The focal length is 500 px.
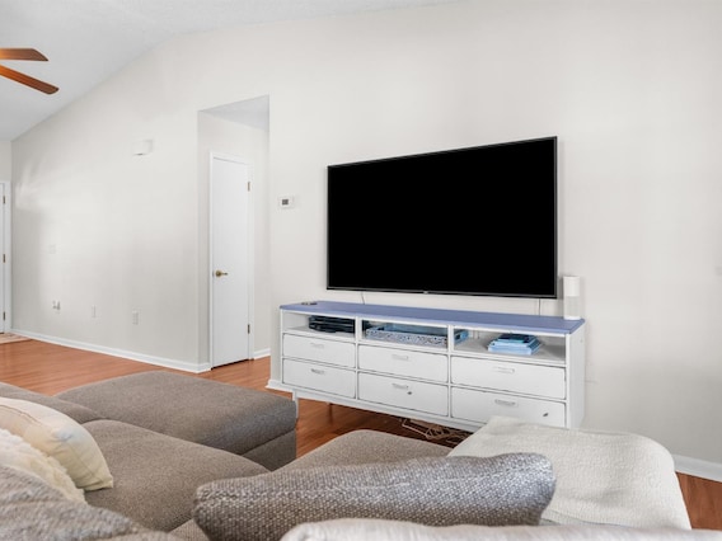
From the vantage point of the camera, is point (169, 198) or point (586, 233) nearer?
point (586, 233)

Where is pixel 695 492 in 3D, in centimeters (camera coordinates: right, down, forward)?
(156, 103, 235)

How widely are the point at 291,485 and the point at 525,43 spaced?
9.81 ft

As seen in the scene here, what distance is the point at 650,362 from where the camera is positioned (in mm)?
2631

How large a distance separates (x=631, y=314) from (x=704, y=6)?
5.09 ft

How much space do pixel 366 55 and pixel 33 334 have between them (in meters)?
5.56

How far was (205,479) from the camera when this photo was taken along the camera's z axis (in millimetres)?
1401

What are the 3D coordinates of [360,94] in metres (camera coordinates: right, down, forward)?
(-0.01, -1.26, 3.61)

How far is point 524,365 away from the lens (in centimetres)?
252

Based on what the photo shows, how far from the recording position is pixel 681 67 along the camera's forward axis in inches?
99.5

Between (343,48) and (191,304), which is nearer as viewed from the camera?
(343,48)

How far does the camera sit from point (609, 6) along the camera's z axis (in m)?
2.70

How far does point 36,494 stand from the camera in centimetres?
63

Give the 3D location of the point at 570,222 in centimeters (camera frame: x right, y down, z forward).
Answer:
(117, -27, 283)

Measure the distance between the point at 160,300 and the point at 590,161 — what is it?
397cm

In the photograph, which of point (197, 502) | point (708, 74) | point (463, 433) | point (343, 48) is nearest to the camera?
point (197, 502)

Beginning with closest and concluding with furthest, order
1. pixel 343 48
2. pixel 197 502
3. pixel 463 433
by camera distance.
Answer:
pixel 197 502 < pixel 463 433 < pixel 343 48

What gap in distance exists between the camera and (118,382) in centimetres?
246

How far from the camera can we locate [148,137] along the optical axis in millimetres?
4967

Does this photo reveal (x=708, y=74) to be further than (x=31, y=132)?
No

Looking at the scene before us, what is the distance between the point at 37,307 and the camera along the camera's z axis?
630 cm

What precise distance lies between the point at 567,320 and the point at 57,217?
230 inches

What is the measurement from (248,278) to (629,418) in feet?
12.0
